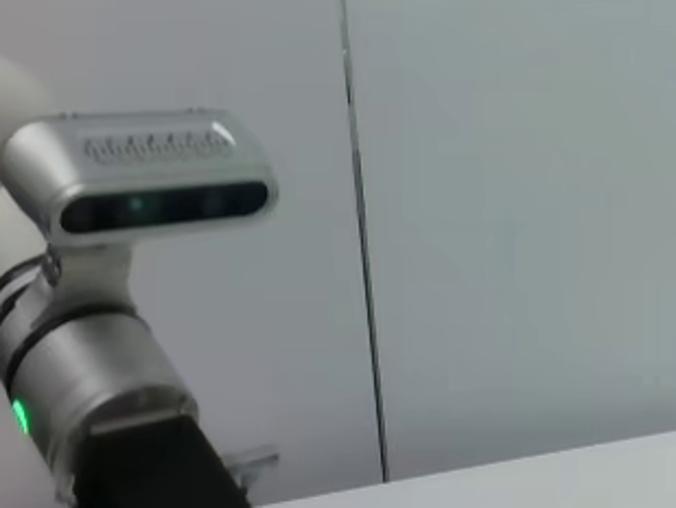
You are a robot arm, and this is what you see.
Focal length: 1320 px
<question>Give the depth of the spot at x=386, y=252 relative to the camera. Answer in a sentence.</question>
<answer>The image puts the spot at x=386, y=252 at a depth of 90.5 cm.</answer>
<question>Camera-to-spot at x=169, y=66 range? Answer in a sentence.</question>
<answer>The spot at x=169, y=66 lies at roughly 86.2 cm from the camera.</answer>
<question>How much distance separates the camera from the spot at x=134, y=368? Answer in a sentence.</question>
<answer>The image puts the spot at x=134, y=368 at a depth of 54.0 cm.</answer>
